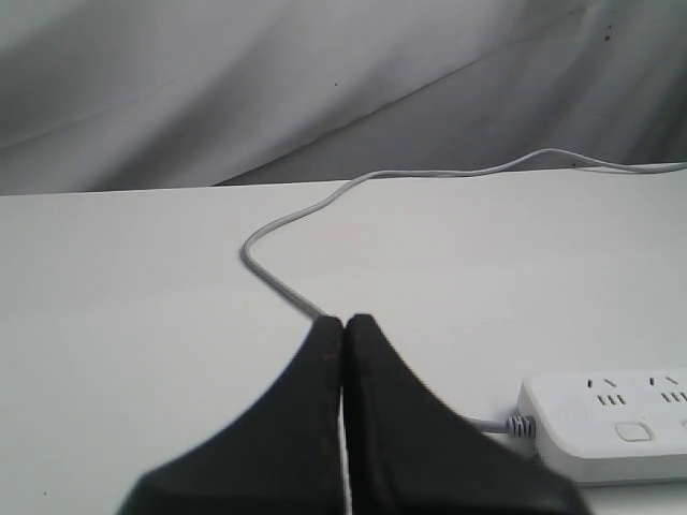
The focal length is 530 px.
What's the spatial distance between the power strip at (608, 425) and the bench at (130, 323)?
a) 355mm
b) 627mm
a

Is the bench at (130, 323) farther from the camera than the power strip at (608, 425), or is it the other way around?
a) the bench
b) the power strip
a

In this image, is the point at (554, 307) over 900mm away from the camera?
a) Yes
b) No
b

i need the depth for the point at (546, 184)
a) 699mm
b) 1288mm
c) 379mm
a

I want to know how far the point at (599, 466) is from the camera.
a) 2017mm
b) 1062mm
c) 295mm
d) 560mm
c

